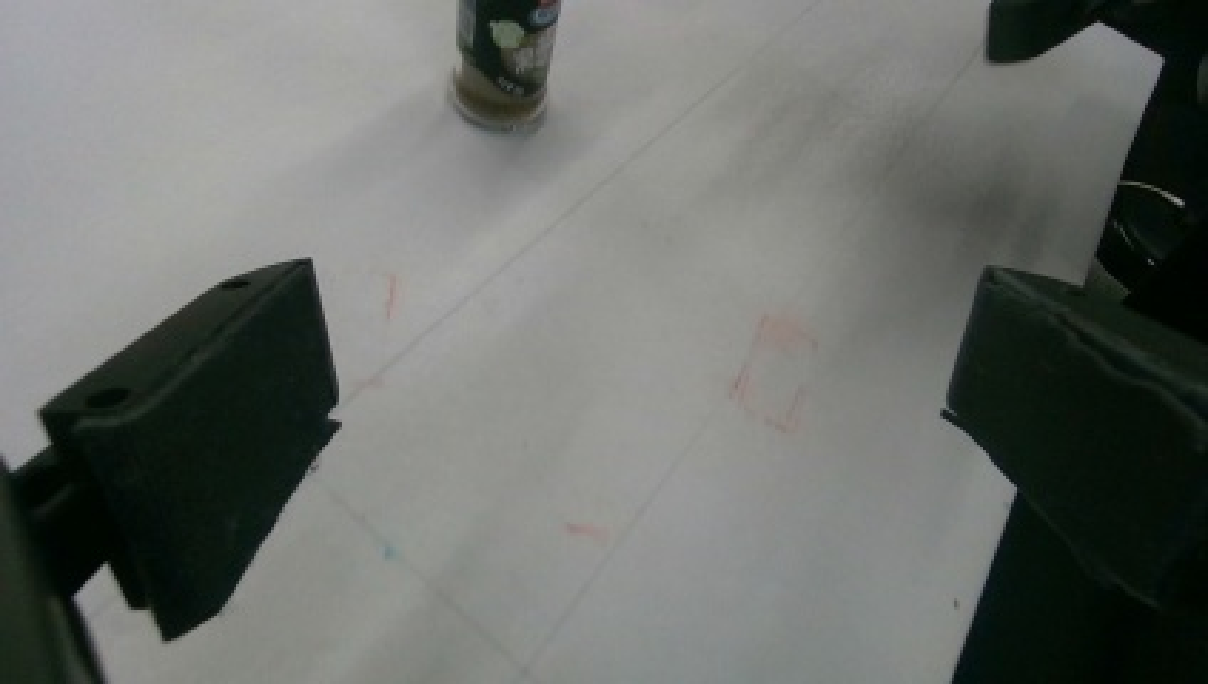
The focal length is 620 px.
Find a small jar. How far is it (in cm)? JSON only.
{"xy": [505, 27], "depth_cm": 21.7}
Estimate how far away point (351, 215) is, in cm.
22.2
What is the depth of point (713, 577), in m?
0.19
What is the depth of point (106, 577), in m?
0.15
